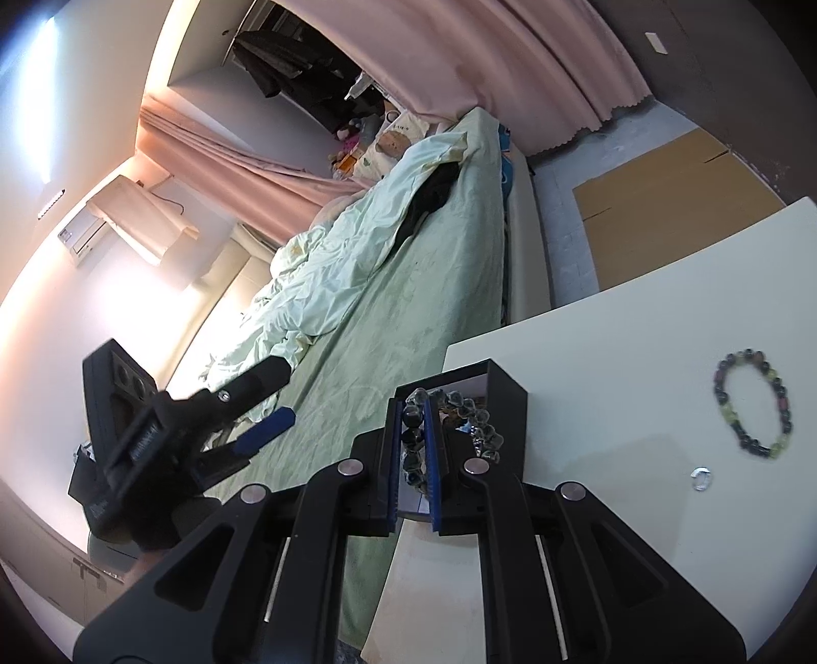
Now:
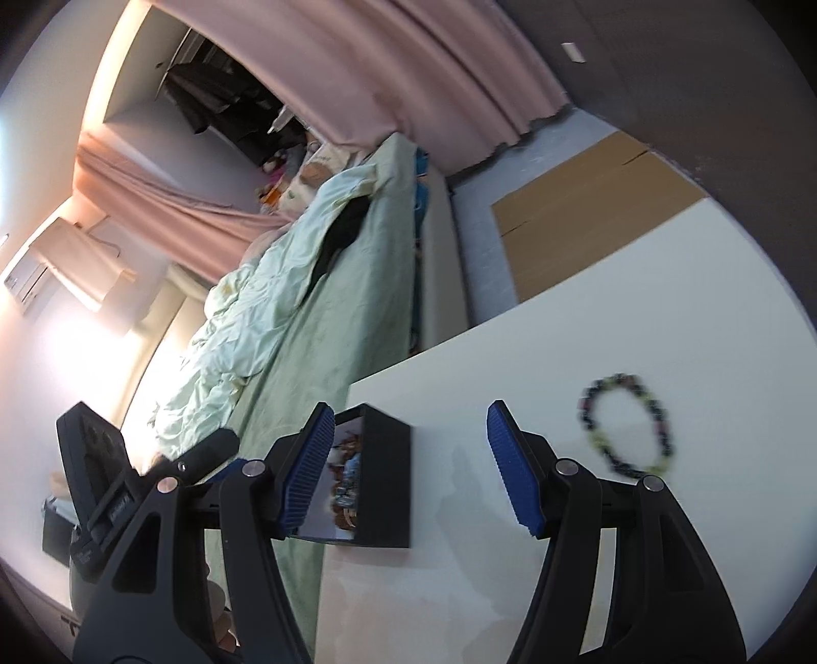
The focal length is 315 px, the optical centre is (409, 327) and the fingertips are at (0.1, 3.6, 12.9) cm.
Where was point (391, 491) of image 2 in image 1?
[509, 462]
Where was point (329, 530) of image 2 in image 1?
[415, 503]
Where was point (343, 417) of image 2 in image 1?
[458, 374]
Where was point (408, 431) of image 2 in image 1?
[525, 396]
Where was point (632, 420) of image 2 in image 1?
[758, 396]
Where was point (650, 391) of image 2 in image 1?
[773, 369]
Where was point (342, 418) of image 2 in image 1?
[456, 375]
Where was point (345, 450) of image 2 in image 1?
[449, 416]
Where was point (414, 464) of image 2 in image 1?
[528, 433]
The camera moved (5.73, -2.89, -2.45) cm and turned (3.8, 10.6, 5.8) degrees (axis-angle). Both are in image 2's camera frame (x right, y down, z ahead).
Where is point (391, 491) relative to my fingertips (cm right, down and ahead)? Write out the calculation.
Same point in image 1: (509, 462)
Lens distortion: too large to triangulate
Depth ≈ 22.5 cm
Right of the camera ≈ -1.4 cm
Down from the camera ≈ 13.0 cm
From the fingertips = (right, down, depth) - fingertips = (-1.4, 13.0, 22.5) - (0.1, 3.6, 12.9) = (-1.5, 9.4, 9.6) cm
Between the fingers? no
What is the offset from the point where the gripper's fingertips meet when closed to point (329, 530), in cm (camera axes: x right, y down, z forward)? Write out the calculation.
Same point in image 1: (415, 503)
Lens distortion: too large to triangulate
Depth ≈ 25.8 cm
Right of the camera ≈ -7.9 cm
Down from the camera ≈ 20.2 cm
From the fingertips = (right, down, depth) - fingertips = (-7.9, 20.2, 25.8) - (0.1, 3.6, 12.9) = (-8.0, 16.6, 12.9) cm
Between the fingers? no
